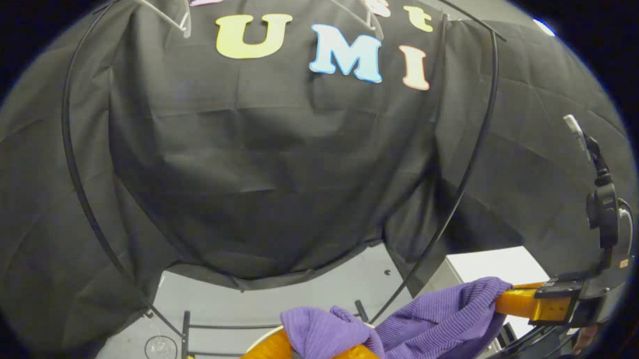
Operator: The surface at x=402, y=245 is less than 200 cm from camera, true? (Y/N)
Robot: Y
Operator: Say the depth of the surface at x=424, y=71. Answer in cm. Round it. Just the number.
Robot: 93
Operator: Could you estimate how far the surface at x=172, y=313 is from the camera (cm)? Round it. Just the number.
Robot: 74
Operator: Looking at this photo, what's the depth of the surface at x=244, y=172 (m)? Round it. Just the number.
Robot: 0.87
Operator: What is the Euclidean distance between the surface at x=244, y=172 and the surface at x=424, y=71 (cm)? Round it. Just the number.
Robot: 104
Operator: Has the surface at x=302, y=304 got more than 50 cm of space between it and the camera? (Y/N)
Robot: Y
